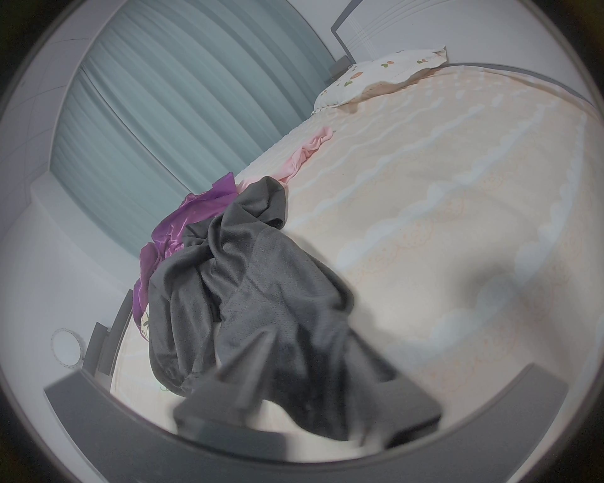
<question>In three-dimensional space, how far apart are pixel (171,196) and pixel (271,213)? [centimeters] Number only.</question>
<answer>178.9</answer>
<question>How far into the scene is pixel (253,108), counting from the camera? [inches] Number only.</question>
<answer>40.7</answer>
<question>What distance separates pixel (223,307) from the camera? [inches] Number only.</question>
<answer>5.7</answer>
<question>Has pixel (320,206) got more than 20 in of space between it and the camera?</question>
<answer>No.</answer>
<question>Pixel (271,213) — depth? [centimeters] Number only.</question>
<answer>21.0</answer>
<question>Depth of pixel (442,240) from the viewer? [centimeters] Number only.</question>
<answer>8.0</answer>
